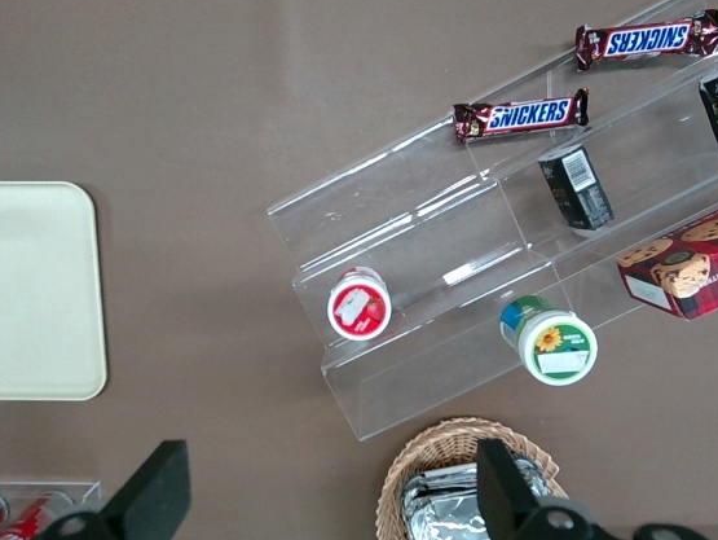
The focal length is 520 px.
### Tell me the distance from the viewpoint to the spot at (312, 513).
About 25.1 inches.

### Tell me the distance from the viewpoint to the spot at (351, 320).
About 16.3 inches.

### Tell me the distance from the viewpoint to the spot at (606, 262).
About 17.8 inches.

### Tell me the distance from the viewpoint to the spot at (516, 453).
About 22.3 inches.

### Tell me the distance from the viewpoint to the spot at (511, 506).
About 4.3 inches.

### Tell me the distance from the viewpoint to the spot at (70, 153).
About 22.6 inches.

